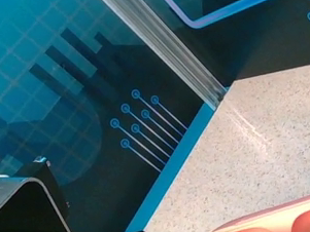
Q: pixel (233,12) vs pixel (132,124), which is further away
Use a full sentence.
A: Of pixel (233,12) and pixel (132,124), the camera is farther from pixel (132,124).
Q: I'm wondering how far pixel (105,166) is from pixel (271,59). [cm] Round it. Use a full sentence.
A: The vector from pixel (271,59) to pixel (105,166) has a length of 37 cm.
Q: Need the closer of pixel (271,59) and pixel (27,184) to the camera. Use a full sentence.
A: Between pixel (27,184) and pixel (271,59), the nearer to the camera turns out to be pixel (27,184).
